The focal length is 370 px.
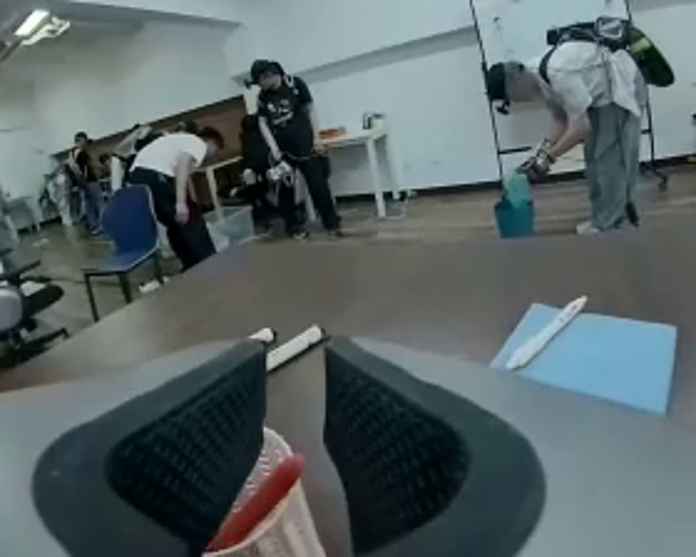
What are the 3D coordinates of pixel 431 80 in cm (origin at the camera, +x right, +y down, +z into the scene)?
(76.9, -164.8, 290.9)

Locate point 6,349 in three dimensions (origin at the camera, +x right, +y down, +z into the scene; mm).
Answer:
(-1861, 547, 1692)

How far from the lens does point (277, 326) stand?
0.511 m

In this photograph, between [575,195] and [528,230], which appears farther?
[575,195]

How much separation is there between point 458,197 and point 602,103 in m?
1.696

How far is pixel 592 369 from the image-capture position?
31.9cm

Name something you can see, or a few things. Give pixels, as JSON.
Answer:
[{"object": "holder", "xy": [259, 555]}]

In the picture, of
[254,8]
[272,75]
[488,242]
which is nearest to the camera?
[488,242]

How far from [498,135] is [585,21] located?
111.3 centimetres

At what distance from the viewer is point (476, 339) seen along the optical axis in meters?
0.413

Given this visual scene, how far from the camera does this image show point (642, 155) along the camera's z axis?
8.494ft

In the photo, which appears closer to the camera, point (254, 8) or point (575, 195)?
point (575, 195)

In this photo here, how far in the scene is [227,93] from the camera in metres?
3.508

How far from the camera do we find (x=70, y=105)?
4.466 m

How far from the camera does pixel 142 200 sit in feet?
6.450

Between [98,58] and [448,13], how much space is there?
473.1 cm

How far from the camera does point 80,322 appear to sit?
7.163ft

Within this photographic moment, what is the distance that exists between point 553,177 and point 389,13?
6.502ft
